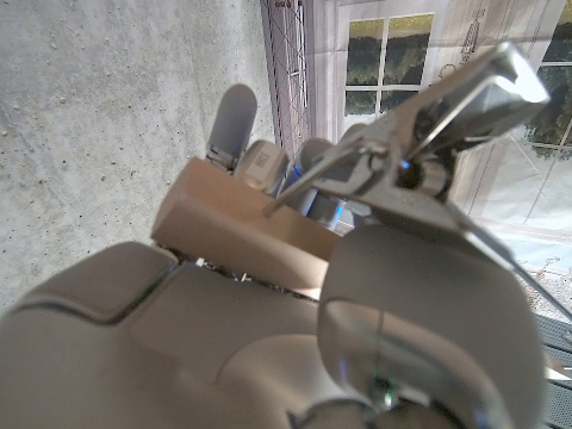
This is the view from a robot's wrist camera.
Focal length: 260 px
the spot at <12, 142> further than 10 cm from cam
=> Yep
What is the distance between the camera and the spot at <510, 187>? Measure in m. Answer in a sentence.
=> The spot at <510, 187> appears at a camera distance of 0.590 m.
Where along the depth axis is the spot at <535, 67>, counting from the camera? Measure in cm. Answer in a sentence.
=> In camera coordinates, the spot at <535, 67> has a depth of 51.3 cm.
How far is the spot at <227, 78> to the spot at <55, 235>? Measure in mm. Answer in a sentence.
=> The direct distance between the spot at <227, 78> and the spot at <55, 235> works out to 518 mm.
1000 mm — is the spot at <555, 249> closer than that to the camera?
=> Yep
